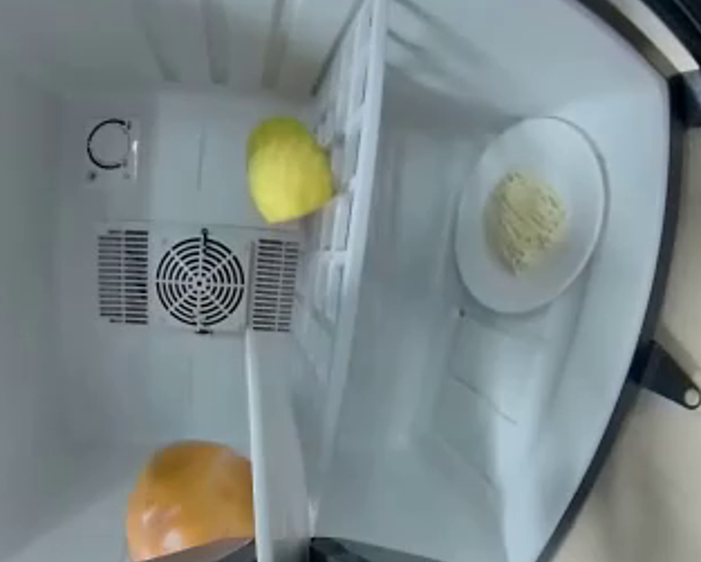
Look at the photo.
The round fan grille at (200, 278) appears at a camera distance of 0.279 meters.
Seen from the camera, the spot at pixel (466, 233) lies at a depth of 0.316 meters.
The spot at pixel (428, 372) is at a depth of 0.351 meters.
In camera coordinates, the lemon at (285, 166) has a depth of 0.165 meters.
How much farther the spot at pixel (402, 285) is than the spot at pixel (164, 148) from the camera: 0.072 meters.
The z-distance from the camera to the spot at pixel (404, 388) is 0.355 meters.
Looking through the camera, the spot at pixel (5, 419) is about 0.147 meters away.
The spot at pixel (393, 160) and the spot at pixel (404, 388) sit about 0.228 meters from each other.
